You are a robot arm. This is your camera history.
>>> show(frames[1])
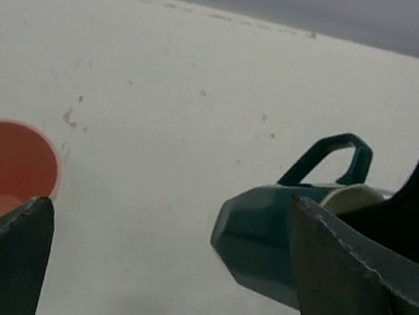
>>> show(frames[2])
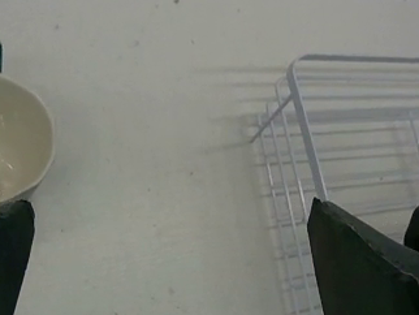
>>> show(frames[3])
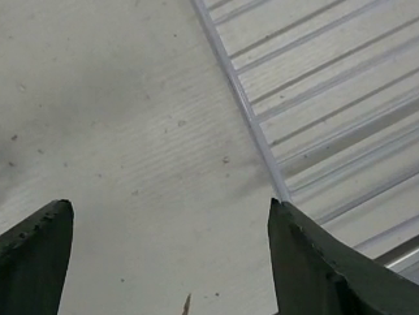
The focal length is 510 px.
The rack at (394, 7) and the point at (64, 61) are 20 cm apart.
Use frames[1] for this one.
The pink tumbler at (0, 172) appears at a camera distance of 45 cm.
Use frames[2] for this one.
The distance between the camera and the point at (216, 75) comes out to 51 cm.
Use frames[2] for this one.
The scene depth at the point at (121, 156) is 44 cm.
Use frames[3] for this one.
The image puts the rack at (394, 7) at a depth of 30 cm.
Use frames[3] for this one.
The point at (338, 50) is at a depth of 30 cm.
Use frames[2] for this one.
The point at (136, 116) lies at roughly 46 cm from the camera.
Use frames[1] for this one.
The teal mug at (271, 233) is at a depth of 31 cm.
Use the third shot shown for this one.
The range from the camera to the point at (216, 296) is 34 cm.
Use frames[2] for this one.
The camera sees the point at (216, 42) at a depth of 52 cm.
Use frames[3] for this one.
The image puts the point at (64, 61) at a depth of 28 cm.
